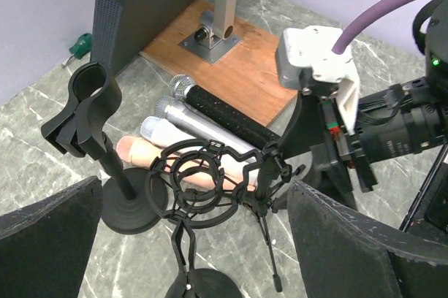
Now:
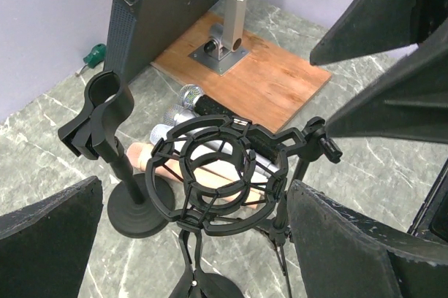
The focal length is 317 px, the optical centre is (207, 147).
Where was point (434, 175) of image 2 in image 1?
[429, 164]
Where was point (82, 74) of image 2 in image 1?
[68, 65]
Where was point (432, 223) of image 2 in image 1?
[427, 212]
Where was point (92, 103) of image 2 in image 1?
[77, 97]
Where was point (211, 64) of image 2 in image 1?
[202, 53]
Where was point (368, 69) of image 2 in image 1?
[362, 56]
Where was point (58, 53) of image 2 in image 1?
[42, 44]
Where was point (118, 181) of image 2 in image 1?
[108, 177]
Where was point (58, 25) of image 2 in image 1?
[40, 14]
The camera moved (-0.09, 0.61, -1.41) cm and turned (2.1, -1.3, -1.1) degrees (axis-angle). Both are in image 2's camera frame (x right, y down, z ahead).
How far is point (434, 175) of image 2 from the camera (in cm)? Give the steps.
Match in image 1: (429, 164)
Lens distortion: small
Corrected for the turn = (429, 164) rotated by (-2.1, 1.3, 1.1) degrees = (440, 180)
Disparity in x = 440 - 434 = 6 px, too small to triangulate
Estimated depth ≈ 52.7 cm
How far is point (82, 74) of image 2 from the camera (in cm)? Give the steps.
Match in image 1: (68, 65)
Lens distortion: small
Corrected for the turn = (68, 65) rotated by (-2.1, 1.3, 1.1) degrees = (79, 75)
Disparity in x = 79 - 82 = -3 px, too small to triangulate
Estimated depth ≈ 70.3 cm
